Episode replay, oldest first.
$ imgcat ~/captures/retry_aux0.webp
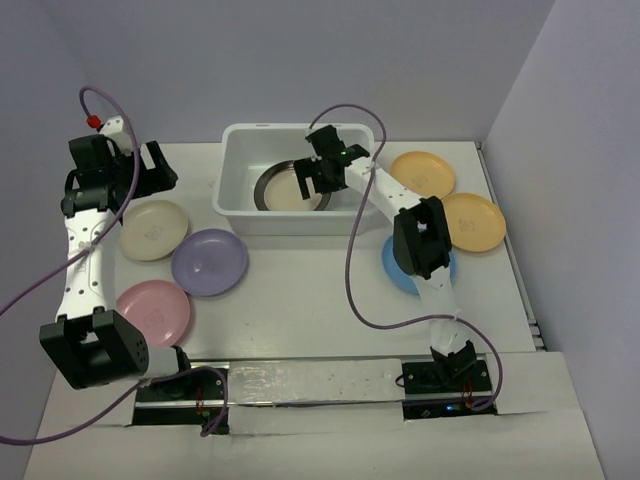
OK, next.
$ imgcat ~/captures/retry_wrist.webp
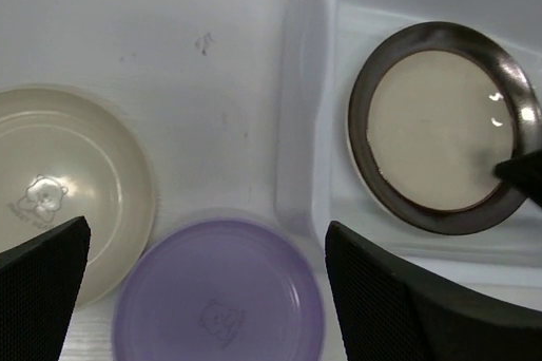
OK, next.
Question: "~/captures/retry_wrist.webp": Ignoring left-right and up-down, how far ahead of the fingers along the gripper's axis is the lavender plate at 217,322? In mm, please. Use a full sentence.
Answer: Ignoring sideways offset, the lavender plate at 217,322 is ahead of the fingertips along the approach axis by 61 mm.

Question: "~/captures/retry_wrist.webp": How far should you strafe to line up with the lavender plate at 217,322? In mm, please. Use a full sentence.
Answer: In the left-right direction, the lavender plate at 217,322 is displaced from the claw by 2 mm right.

